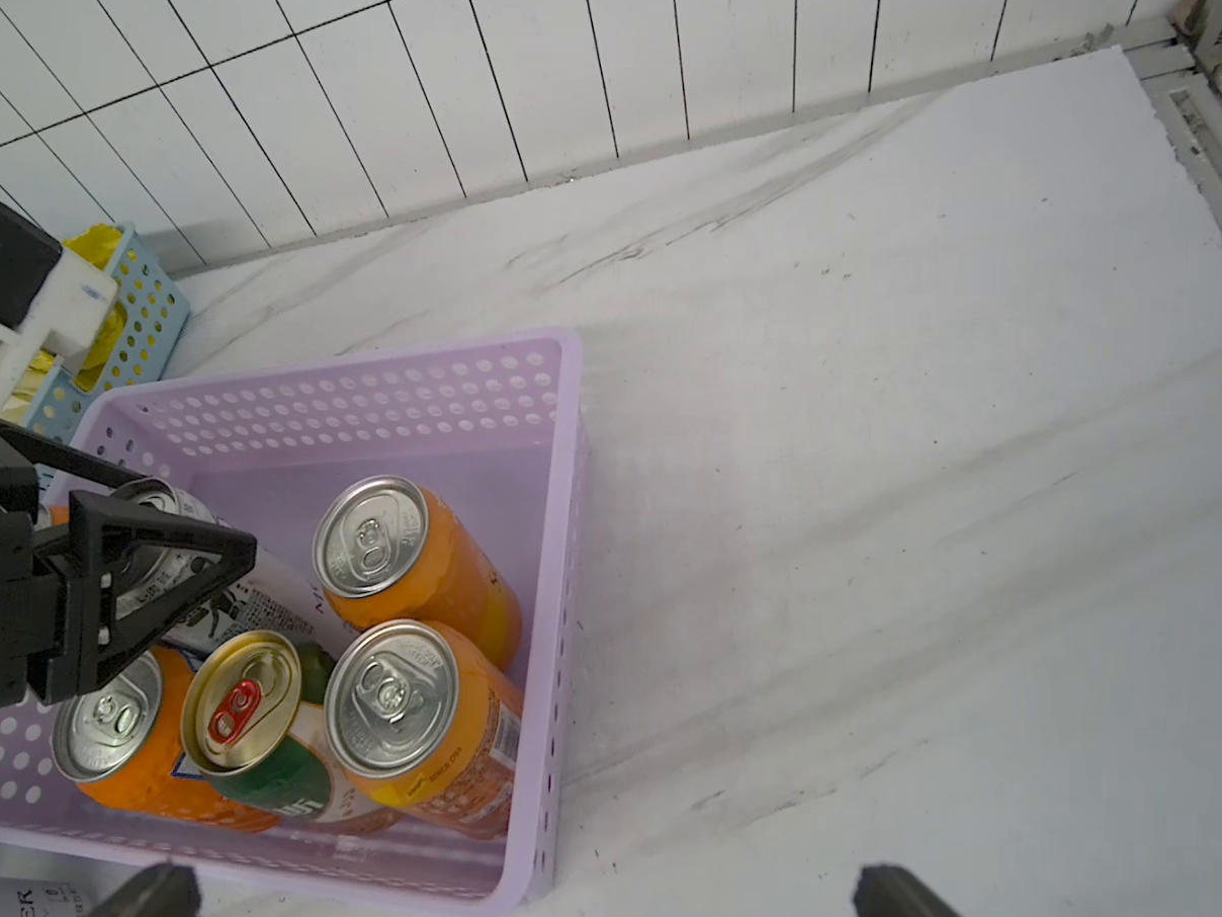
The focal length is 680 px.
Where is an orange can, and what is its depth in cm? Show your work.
Pixel: (420, 701)
Edge pixels: (325, 709), (518, 740)
Size in pixels = sqrt((518 - 325)^2 + (740 - 709)^2) = 195 px
Real size ≈ 7.3 cm
Depth = focal length * real size / size in pixels = 680 * 7.3 / 195 = 25.5 cm
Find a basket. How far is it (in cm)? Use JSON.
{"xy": [460, 419], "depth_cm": 41.8}
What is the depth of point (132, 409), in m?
0.454
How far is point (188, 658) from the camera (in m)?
0.302
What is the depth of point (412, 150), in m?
0.562
